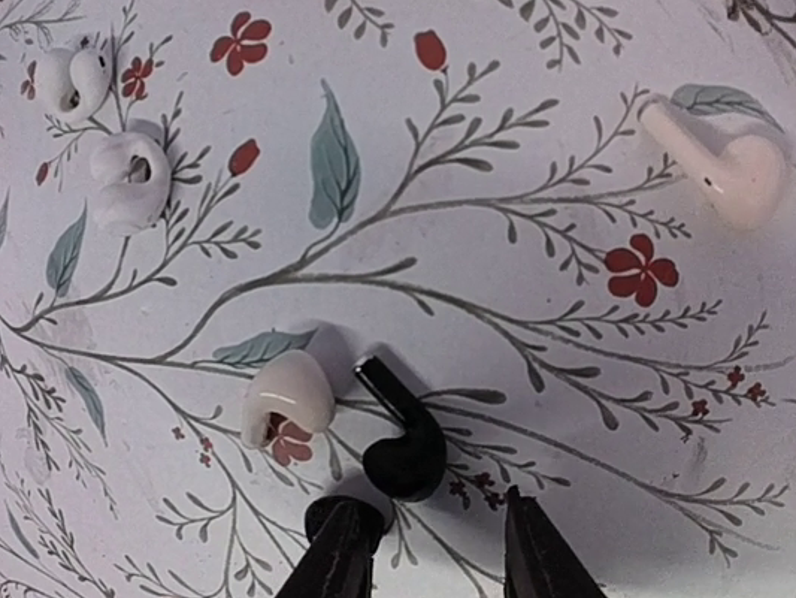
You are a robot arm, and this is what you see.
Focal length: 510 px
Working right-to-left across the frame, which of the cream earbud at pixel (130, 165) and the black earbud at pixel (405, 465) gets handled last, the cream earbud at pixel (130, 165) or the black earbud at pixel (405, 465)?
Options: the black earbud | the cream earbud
the cream earbud

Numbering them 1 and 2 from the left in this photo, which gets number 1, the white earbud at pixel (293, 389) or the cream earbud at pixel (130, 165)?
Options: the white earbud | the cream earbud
the cream earbud

